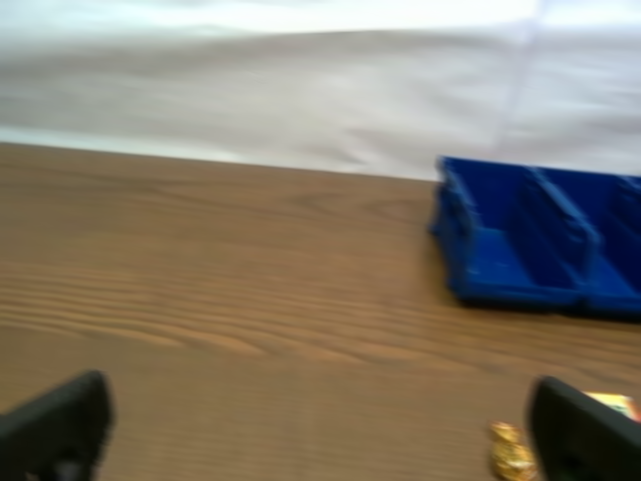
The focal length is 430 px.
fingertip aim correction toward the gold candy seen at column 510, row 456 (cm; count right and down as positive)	(+11.1, +15.1)
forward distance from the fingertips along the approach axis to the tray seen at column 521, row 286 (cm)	23.9
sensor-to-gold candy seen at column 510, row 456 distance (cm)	25.3
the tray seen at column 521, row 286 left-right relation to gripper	right
